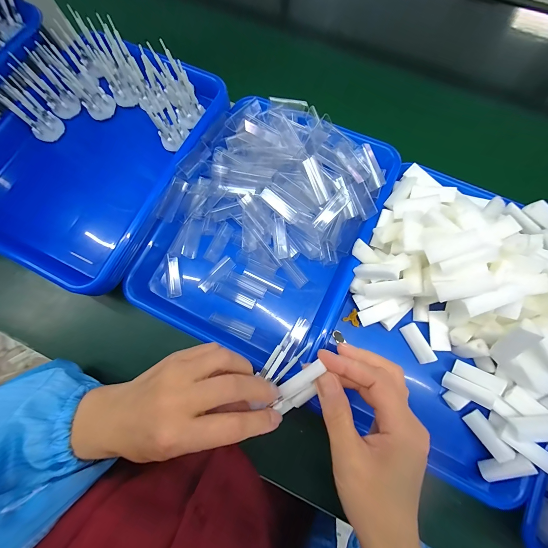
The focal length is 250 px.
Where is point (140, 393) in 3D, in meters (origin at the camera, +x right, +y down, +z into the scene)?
(-0.106, 0.094, 0.201)

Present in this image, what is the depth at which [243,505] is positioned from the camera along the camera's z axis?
0.230 metres

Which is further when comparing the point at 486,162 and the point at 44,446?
the point at 486,162

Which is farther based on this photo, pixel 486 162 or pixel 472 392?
pixel 486 162

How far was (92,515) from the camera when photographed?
0.547 ft

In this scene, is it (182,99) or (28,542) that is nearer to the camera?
(28,542)

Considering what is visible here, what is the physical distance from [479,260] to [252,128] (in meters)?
0.282

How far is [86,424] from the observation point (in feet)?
0.680

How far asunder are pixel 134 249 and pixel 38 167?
224mm

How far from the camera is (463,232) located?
0.239 m

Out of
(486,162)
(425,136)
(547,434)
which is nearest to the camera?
(547,434)

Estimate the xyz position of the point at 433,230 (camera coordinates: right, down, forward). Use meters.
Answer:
(0.158, -0.043, 0.252)

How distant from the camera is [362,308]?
306 millimetres

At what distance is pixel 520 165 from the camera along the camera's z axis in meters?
0.829

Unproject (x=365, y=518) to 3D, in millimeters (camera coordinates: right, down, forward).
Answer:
(61, 162, 169)

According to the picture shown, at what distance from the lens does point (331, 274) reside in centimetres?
32.5

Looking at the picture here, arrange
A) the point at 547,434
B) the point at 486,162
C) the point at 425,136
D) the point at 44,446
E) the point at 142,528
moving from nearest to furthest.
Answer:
the point at 142,528
the point at 44,446
the point at 547,434
the point at 486,162
the point at 425,136

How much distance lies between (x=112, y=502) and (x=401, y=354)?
0.996 feet

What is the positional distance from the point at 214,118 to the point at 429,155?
41.88 inches

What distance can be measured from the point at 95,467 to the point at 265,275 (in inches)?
9.33

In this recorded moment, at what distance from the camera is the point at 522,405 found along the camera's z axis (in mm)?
262

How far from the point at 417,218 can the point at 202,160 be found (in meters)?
0.269

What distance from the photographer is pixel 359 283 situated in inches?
11.86
